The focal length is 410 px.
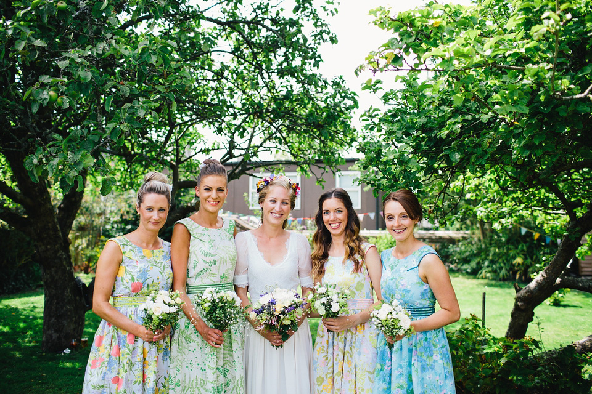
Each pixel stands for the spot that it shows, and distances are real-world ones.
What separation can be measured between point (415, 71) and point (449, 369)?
236 centimetres

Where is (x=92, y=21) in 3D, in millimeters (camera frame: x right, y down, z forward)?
(-1982, -1706, 4023)

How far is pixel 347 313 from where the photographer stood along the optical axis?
133 inches

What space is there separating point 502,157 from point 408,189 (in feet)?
2.57

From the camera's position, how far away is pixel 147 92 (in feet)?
13.5

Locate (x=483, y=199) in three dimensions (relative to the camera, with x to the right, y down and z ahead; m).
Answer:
(3.08, 0.04, 6.81)

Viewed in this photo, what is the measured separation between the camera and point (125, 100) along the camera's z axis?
385 centimetres

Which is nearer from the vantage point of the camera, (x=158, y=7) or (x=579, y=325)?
(x=158, y=7)

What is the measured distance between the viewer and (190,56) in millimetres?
5758

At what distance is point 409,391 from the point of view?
3.18 metres

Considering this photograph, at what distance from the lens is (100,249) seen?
17109mm

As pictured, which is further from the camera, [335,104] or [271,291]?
[335,104]

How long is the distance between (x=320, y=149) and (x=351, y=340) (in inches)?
174

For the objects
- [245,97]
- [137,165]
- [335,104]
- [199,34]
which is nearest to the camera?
[199,34]

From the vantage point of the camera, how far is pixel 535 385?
4172 mm

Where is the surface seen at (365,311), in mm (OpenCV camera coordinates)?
(614, 1003, 3629)

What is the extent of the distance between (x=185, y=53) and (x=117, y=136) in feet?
7.70

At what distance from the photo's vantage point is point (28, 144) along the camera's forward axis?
162 inches

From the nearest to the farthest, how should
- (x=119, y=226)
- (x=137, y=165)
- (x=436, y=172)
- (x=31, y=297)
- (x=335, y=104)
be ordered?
(x=436, y=172), (x=335, y=104), (x=137, y=165), (x=31, y=297), (x=119, y=226)

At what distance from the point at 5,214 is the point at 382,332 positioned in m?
5.61

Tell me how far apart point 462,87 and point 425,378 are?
2190mm

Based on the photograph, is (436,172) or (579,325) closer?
(436,172)

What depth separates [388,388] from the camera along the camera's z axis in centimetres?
328
